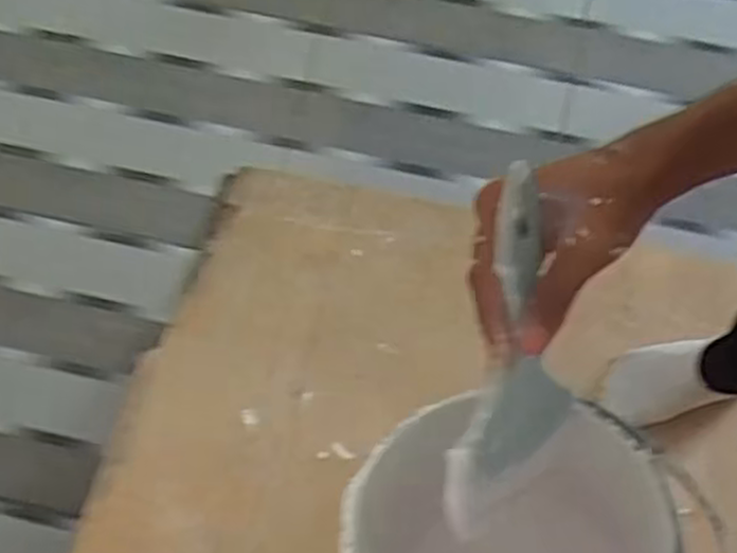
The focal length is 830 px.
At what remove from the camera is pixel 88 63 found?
1.378 meters

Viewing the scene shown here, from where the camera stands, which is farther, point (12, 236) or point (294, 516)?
point (12, 236)

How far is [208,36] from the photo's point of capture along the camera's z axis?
138.9 cm

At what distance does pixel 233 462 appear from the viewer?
3.818 ft

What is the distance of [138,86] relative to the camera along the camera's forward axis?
1360mm

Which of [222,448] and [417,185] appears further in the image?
[417,185]

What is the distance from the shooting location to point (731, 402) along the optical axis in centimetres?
116.2

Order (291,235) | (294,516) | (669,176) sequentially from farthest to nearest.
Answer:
1. (291,235)
2. (294,516)
3. (669,176)

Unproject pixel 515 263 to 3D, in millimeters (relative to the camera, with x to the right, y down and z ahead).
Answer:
(73, -7, 411)

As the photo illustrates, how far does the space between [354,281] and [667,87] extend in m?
0.613

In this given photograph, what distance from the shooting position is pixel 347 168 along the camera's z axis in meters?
1.303

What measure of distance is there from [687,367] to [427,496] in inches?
27.33

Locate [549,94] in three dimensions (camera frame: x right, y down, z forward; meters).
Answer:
(0.291, -0.293, 1.330)

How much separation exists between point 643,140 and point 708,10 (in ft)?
3.651

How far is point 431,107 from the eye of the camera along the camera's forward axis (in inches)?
52.61

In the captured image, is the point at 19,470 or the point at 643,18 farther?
the point at 643,18

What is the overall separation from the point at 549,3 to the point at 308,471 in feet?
2.826

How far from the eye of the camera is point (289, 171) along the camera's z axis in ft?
4.327

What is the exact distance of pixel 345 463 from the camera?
117.6cm

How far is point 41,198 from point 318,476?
62.1cm

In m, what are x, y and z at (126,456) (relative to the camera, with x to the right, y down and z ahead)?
(-0.328, 0.244, 1.136)

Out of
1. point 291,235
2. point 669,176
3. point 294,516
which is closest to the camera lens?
point 669,176

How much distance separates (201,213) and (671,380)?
2.454ft
